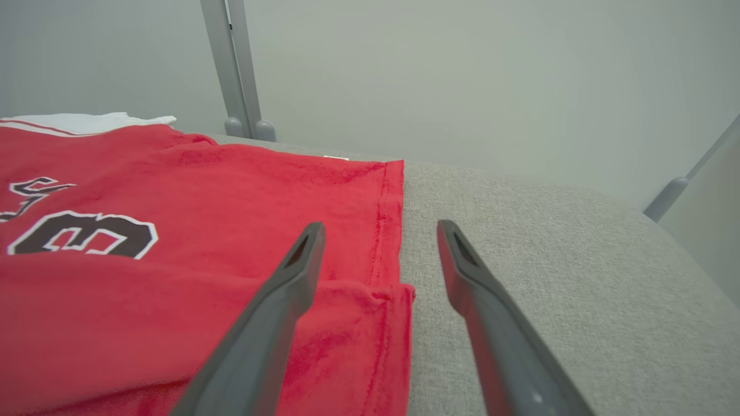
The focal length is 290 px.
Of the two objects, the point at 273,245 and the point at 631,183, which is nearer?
the point at 273,245

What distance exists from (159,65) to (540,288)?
0.729 metres

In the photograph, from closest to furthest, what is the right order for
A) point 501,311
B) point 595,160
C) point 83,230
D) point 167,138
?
point 501,311 → point 83,230 → point 167,138 → point 595,160

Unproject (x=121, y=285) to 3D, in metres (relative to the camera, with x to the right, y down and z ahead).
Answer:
(-0.118, 0.037, 0.132)

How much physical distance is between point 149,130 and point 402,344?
27.6cm

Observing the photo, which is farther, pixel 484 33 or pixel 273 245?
pixel 484 33

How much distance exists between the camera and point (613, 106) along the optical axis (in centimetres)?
51.9

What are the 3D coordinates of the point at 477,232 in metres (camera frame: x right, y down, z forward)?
(0.081, 0.019, 0.215)

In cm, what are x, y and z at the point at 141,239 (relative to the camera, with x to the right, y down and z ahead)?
(-13.1, 1.9, 16.2)

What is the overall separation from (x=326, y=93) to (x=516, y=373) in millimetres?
578

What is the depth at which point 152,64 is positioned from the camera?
557mm

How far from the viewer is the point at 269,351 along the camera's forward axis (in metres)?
0.062

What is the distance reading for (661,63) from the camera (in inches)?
18.28

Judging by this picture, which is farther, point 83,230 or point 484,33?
point 484,33

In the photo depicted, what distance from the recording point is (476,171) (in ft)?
0.962

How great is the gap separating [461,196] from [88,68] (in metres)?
0.794

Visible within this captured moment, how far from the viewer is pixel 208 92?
23.02 inches

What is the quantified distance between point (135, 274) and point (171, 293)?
0.022 metres

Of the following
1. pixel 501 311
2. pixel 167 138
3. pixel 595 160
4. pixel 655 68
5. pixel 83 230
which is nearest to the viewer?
pixel 501 311

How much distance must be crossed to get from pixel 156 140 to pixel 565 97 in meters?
0.626

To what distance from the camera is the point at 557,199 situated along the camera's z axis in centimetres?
27.1

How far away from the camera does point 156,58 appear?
549 mm

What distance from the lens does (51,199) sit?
176 millimetres
